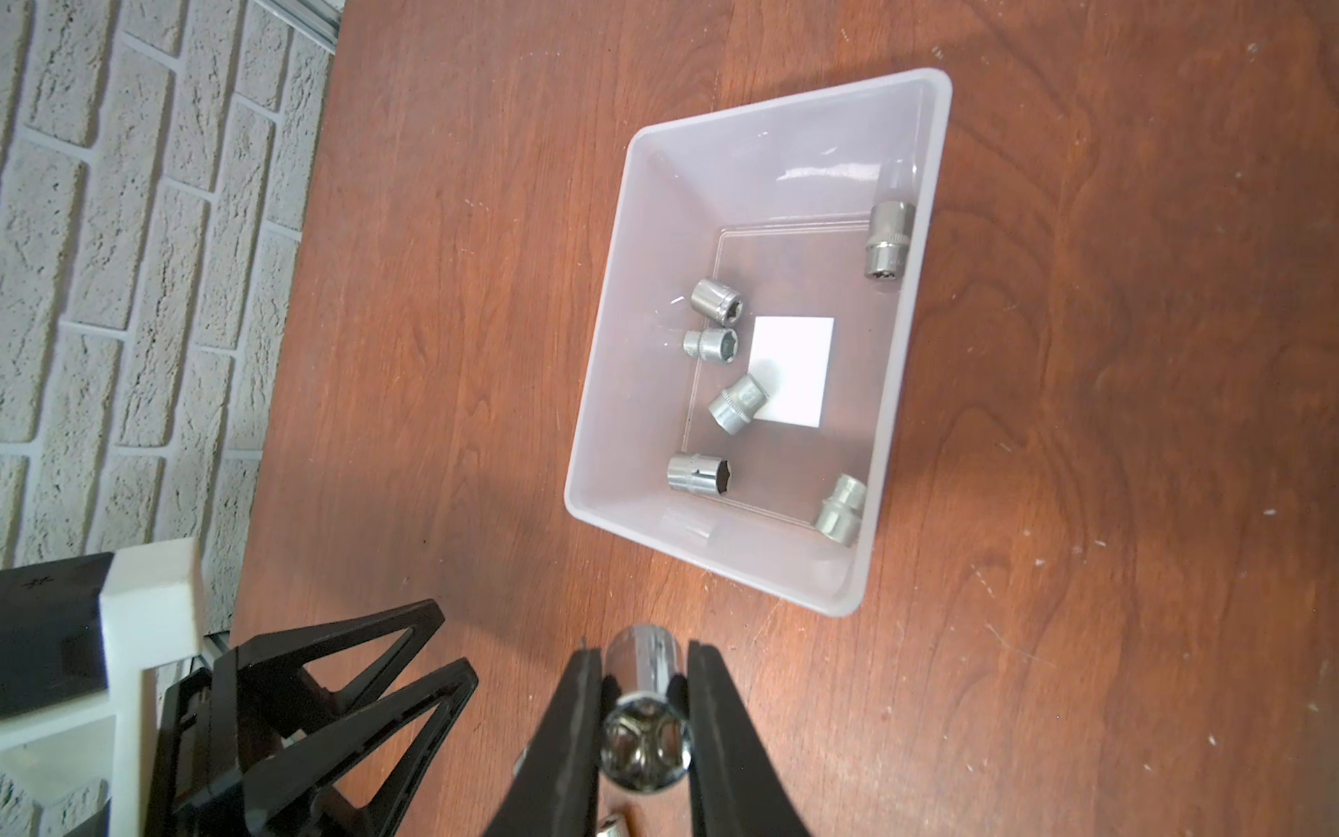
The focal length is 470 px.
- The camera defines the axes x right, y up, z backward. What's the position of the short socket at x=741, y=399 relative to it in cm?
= (4.2, 0.5, -21.2)
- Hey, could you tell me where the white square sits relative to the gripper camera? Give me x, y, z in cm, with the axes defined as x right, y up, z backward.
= (6.6, 3.0, -21.4)
